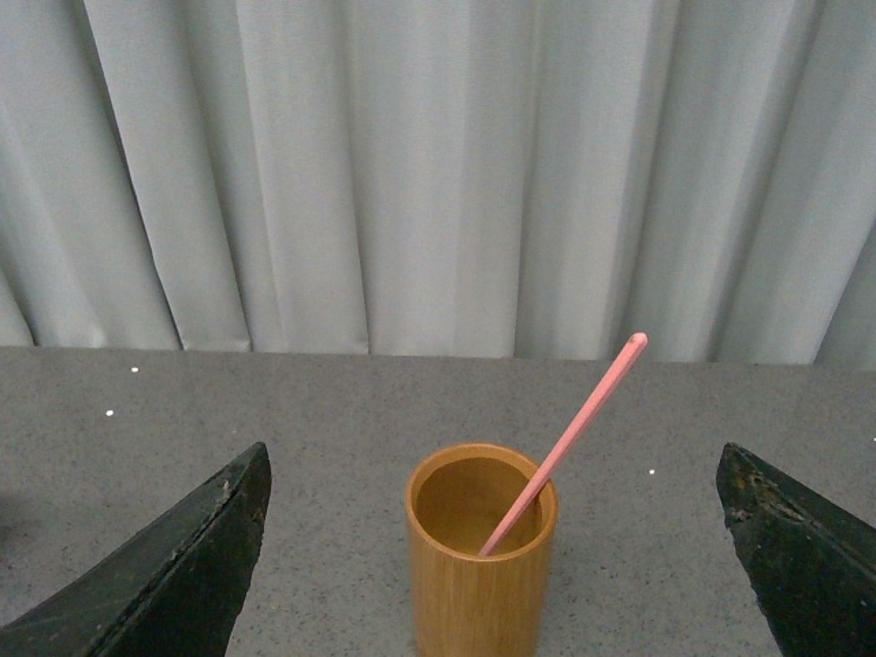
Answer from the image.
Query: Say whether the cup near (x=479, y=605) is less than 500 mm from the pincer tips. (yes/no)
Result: Yes
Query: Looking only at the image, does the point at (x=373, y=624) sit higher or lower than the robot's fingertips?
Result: Lower
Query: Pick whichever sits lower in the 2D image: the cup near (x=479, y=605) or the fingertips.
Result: The cup near (x=479, y=605)
